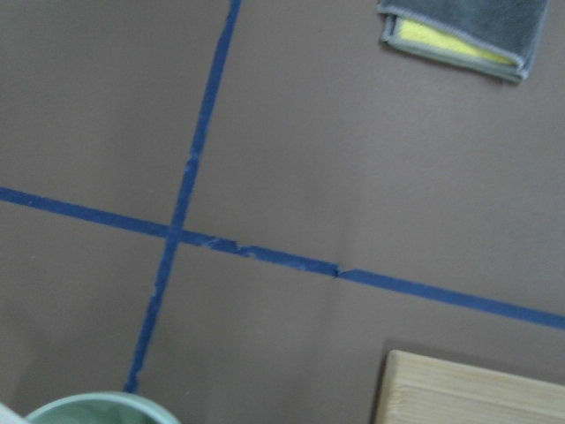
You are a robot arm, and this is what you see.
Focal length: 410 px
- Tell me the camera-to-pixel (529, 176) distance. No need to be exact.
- Around 32cm
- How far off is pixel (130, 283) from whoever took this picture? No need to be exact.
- Around 30cm
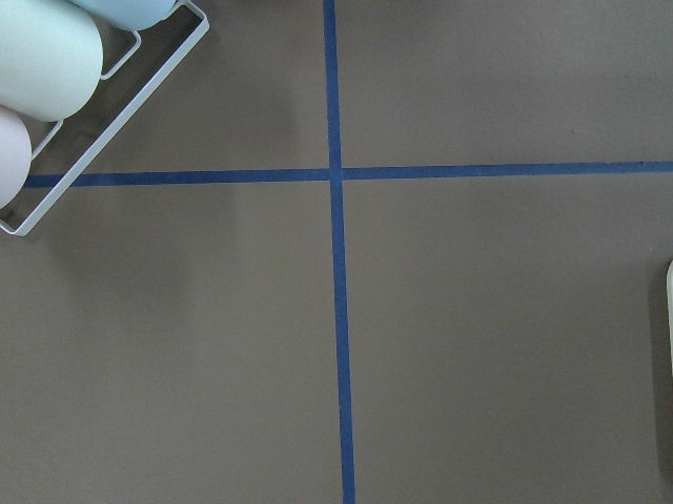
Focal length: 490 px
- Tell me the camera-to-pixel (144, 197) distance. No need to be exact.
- Around 39cm
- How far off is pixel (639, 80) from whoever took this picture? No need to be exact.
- Around 43cm
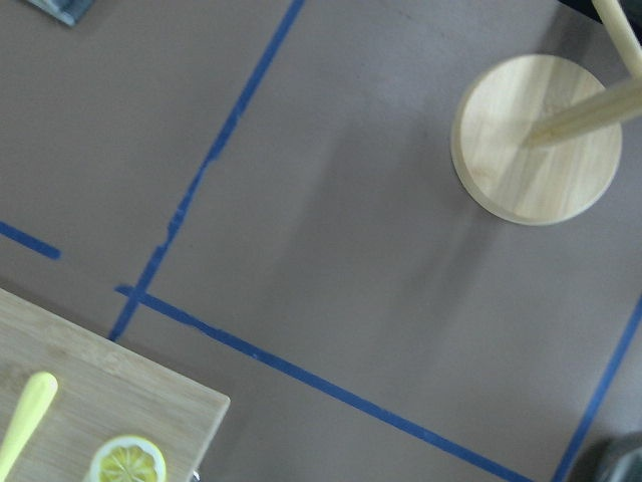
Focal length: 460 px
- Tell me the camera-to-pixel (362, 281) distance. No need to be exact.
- Around 40cm
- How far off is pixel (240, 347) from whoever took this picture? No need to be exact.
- Around 39cm
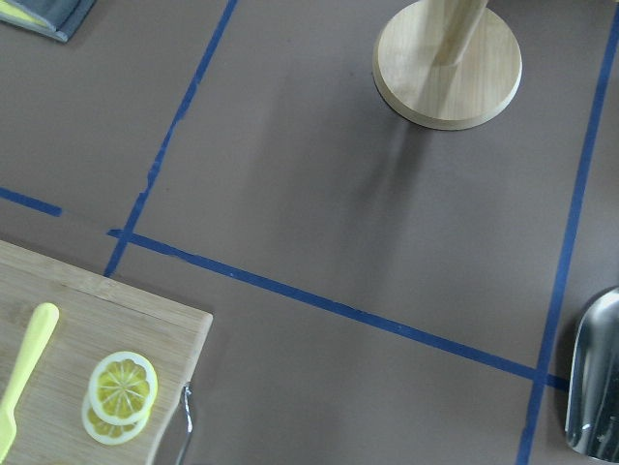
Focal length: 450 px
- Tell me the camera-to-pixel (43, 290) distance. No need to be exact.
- Around 42cm
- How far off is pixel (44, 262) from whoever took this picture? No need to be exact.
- Around 42cm
